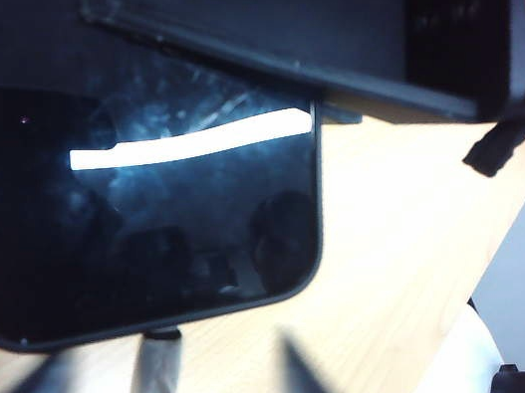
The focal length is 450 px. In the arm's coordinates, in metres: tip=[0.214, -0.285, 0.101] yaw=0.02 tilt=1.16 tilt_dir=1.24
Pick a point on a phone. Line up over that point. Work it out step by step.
Phone: at (135, 190)
Spot straight below the gripper: (165, 347)
Offset right in the picture ≈ -0.017 m
Offset up in the picture ≈ 0.027 m
Picture right, in the arm's axes = (cos(yaw), sin(yaw)) = (cos(0.02), sin(0.02)) = (1.000, 0.020)
Picture up, in the arm's axes = (-sin(yaw), cos(yaw)) = (-0.020, 1.000)
Move = offset right · picture right + offset up · picture up = -0.017 · (1.000, 0.020) + 0.027 · (-0.020, 1.000) = (-0.018, 0.027) m
New position = tip + move = (0.214, -0.285) + (-0.018, 0.027) = (0.196, -0.258) m
Distance to move = √((-0.018)² + 0.027²) = 0.032 m
Lined up already (within 0.02 m)? 0.032 ≥ 0.02, so no
